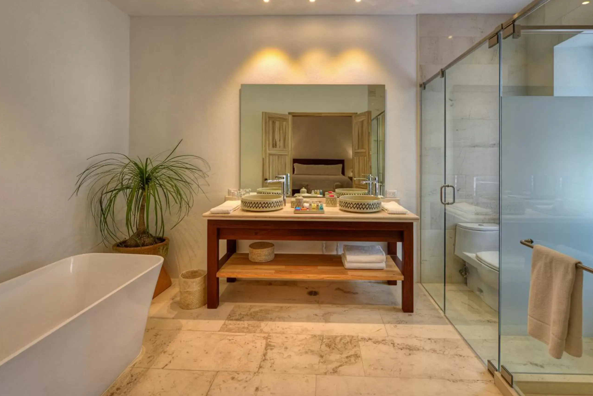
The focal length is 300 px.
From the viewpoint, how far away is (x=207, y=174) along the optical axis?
9.54 feet

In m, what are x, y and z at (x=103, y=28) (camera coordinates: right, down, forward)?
(-1.64, -1.45, 2.53)

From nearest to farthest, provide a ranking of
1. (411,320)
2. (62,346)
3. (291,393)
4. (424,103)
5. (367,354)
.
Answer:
1. (62,346)
2. (291,393)
3. (367,354)
4. (411,320)
5. (424,103)

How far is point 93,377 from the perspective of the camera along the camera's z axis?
1.45 m

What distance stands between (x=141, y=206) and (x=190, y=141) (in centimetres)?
75

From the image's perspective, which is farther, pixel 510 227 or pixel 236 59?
pixel 236 59

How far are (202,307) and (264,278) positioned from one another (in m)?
0.53

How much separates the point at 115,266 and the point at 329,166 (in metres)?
1.85

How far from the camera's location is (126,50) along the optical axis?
281 centimetres

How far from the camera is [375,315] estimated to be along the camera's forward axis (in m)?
2.29

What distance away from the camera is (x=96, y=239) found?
2628mm

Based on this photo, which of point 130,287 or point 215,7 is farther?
point 215,7

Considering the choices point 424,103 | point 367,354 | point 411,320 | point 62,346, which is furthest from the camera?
point 424,103

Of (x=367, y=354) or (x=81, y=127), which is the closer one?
(x=367, y=354)

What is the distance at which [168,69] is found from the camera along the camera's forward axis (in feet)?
9.33

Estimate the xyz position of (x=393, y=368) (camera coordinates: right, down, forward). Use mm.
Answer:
(548, 955, 1721)

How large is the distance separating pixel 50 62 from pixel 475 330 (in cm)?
339

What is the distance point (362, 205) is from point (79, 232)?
7.39ft

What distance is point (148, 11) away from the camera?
107 inches

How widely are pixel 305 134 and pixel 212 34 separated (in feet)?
4.25

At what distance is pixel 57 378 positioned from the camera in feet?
4.06

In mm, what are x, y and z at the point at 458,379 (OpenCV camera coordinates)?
(878, 974, 1648)

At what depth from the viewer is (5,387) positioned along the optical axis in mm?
1032
